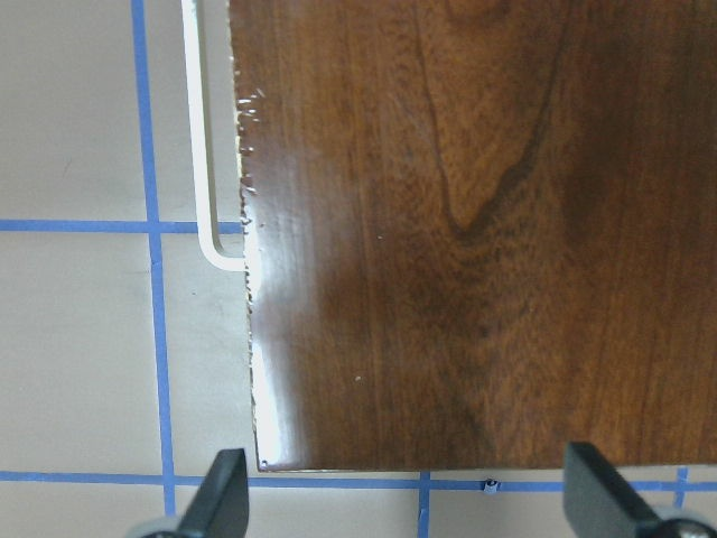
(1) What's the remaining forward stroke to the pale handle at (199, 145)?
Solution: The remaining forward travel before the fingers are even with the pale handle at (199, 145) is 13.4 centimeters.
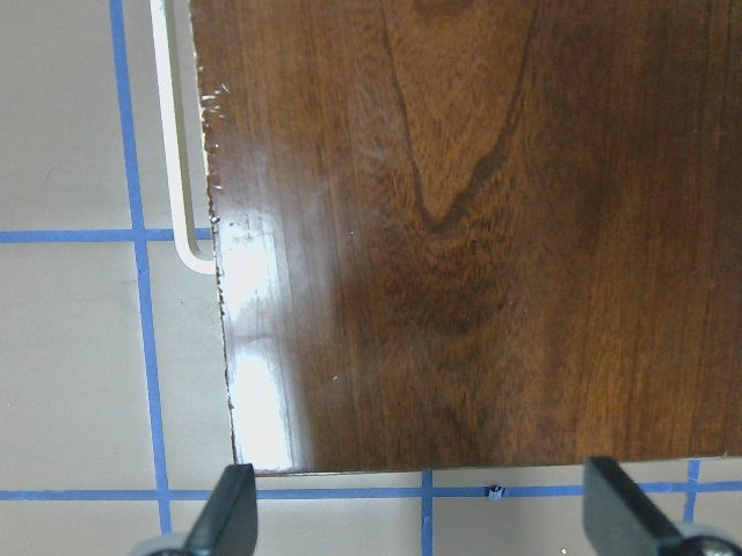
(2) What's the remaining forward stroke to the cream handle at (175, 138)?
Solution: The remaining forward travel before the fingers are even with the cream handle at (175, 138) is 13.3 centimeters.
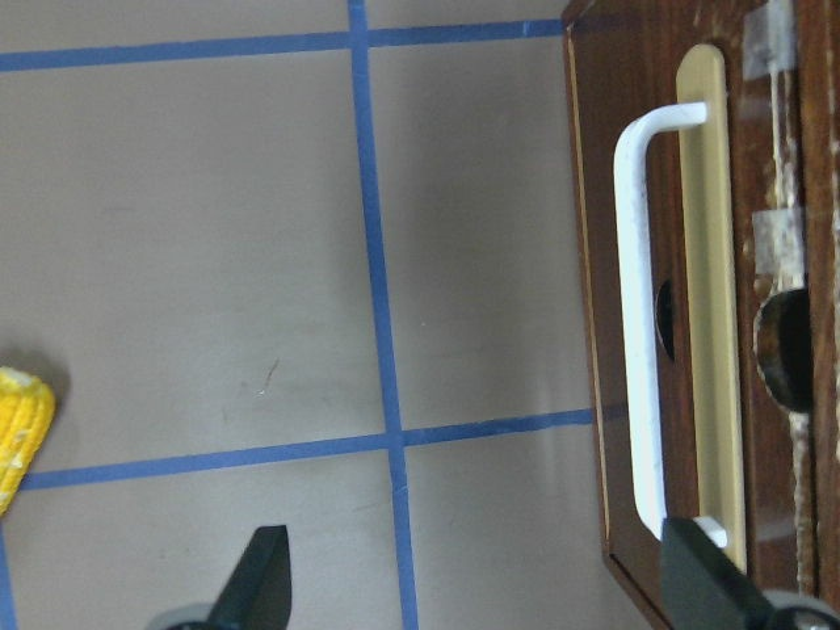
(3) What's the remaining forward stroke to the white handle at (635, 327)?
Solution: The remaining forward travel before the fingers are even with the white handle at (635, 327) is 7.2 centimeters.
